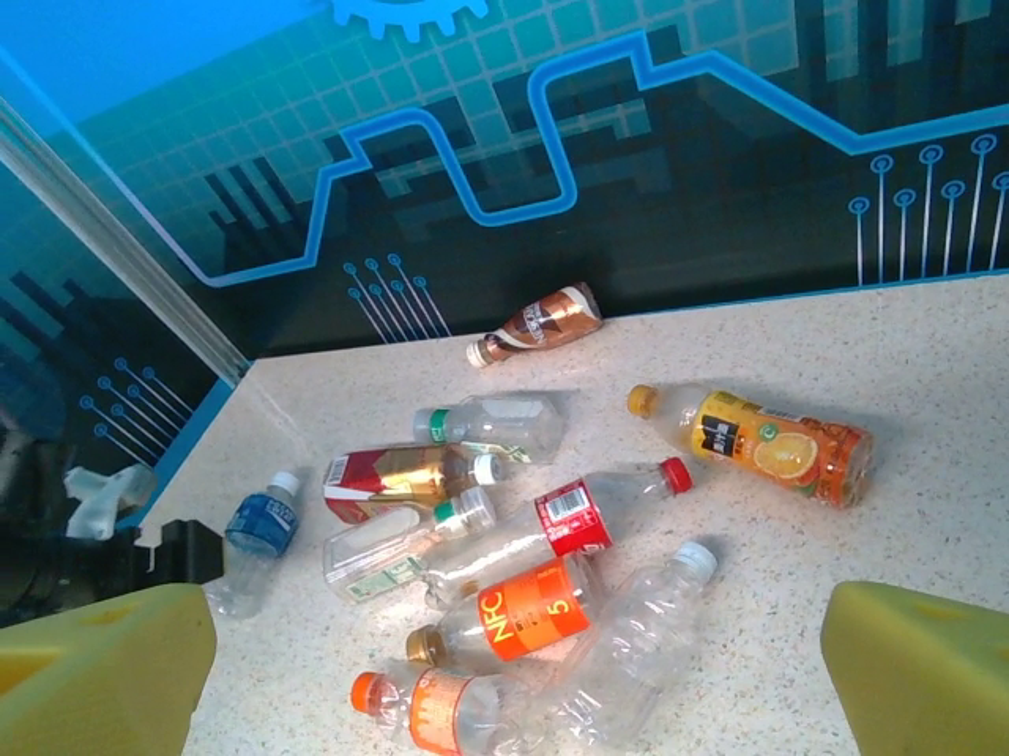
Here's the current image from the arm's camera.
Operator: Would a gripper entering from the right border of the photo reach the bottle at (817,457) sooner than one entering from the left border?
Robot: Yes.
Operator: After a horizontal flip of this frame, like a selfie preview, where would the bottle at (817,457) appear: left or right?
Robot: Left.
